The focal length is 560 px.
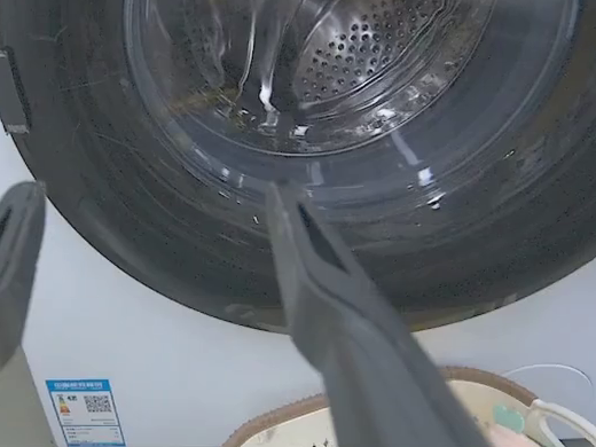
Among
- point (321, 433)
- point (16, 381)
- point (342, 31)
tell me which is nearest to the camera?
point (342, 31)

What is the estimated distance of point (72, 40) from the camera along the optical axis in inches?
14.36

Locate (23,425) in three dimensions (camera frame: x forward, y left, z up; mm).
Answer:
(694, 350, -265)

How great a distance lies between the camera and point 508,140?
462mm

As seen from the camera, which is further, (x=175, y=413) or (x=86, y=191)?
(x=175, y=413)

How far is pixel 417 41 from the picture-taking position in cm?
46.4

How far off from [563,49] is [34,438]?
0.69 metres

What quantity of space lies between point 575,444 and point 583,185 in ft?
1.21

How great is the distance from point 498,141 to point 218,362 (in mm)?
320

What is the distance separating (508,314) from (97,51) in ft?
1.39

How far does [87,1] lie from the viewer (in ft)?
1.18

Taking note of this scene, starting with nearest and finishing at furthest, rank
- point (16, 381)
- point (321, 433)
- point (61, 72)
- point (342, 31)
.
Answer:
point (61, 72), point (342, 31), point (321, 433), point (16, 381)

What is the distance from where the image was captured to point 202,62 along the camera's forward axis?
0.44 metres

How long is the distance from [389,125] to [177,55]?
0.612ft

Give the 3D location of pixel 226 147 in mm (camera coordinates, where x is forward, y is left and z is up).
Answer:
(476, 61, 64)

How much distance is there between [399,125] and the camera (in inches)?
19.39

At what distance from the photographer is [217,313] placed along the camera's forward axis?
1.569ft

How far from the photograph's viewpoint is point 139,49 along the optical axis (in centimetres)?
40.8

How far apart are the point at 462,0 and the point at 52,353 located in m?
0.49

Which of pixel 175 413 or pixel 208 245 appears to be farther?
pixel 175 413

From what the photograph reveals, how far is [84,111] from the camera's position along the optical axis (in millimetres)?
391

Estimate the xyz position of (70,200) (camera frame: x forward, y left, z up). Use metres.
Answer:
(0.413, 0.175, 0.016)
